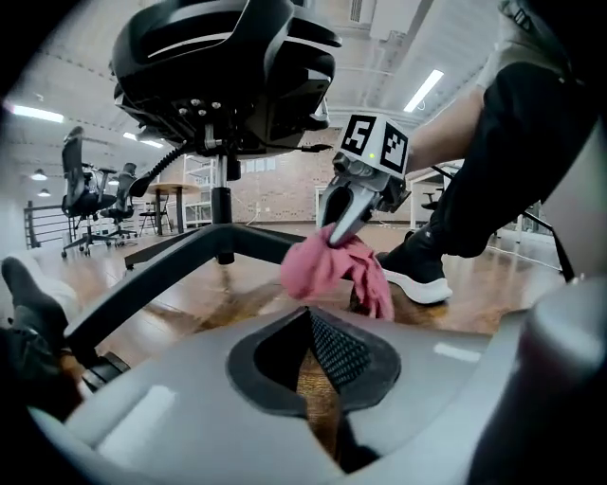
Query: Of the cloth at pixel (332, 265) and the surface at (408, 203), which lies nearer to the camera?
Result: The cloth at pixel (332, 265).
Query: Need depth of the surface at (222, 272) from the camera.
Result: About 45.0 centimetres.
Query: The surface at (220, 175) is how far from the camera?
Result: About 32.1 centimetres.
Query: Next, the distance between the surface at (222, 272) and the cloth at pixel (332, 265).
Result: About 41.8 centimetres.
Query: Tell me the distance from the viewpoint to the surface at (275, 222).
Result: About 342.1 centimetres.
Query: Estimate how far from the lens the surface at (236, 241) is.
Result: About 31.7 centimetres.
